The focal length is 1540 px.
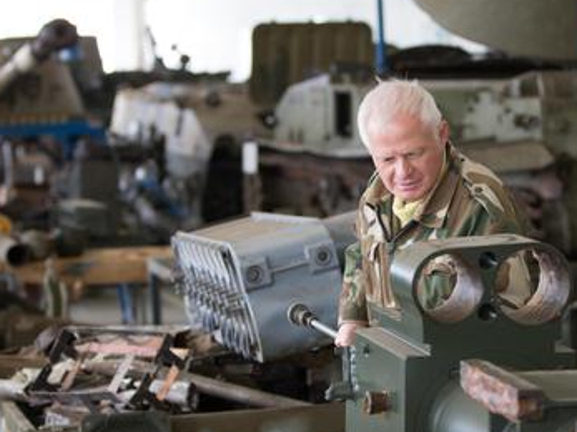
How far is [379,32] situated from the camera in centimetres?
861

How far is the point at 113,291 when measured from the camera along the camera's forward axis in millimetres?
13714

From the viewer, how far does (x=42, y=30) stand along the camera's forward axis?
12298 millimetres

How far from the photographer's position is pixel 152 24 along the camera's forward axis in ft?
104

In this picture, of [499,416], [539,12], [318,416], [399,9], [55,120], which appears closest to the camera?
[499,416]

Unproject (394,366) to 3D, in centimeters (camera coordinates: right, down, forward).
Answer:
(18, 26, 262)

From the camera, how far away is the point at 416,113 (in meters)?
3.33

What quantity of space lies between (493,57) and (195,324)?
13.3ft

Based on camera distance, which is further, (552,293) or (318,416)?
(318,416)

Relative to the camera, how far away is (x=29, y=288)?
850cm

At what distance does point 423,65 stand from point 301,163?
40.3 inches

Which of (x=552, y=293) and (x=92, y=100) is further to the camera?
(x=92, y=100)

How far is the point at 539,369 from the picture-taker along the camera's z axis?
2671mm

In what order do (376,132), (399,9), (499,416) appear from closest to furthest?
(499,416) → (376,132) → (399,9)

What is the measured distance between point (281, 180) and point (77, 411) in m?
5.17

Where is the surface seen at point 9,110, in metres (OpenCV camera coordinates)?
(-2.49, -0.94, 13.86)

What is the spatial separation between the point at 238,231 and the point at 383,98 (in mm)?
1764

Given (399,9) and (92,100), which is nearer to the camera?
(92,100)

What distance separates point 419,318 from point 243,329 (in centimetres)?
231

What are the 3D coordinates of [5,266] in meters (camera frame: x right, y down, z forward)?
(-1.45, 0.26, 7.97)

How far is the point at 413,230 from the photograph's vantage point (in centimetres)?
345

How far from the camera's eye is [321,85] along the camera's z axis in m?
9.25

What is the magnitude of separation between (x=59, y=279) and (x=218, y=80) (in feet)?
26.2
